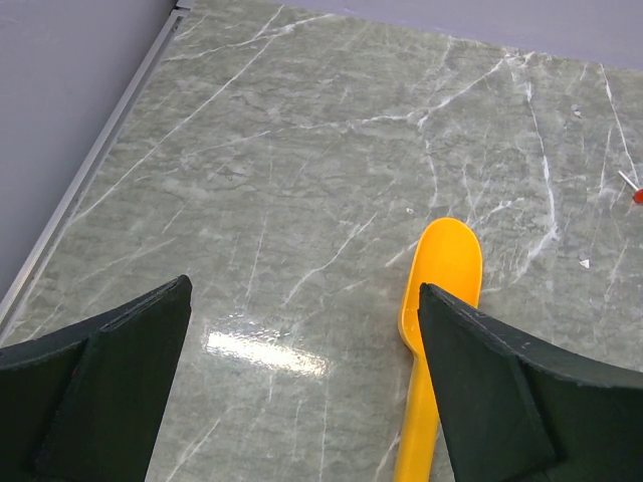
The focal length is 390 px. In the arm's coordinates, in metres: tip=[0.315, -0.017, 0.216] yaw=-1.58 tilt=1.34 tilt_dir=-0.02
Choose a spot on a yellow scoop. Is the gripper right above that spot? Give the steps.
Yellow scoop: pixel (443, 271)
Where the gripper would land: (300, 371)
Offset right in the picture ≈ 0.112 m
Offset up in the picture ≈ 0.072 m
Picture right, in the arm's axes = (cos(yaw), sin(yaw)) = (cos(-1.58), sin(-1.58)) = (-0.009, -1.000)
Picture up, in the arm's axes = (-sin(yaw), cos(yaw)) = (1.000, -0.009)
Move = offset right × picture right + offset up × picture up = 0.112 × (-0.009, -1.000) + 0.072 × (1.000, -0.009) = (0.071, -0.113) m
Target = tip + move = (0.315, -0.017) + (0.071, -0.113) = (0.386, -0.130) m
Distance to move = √(0.071² + (-0.113)²) = 0.133 m
Lined up (within 0.02 m)? 0.133 ≥ 0.02, so no
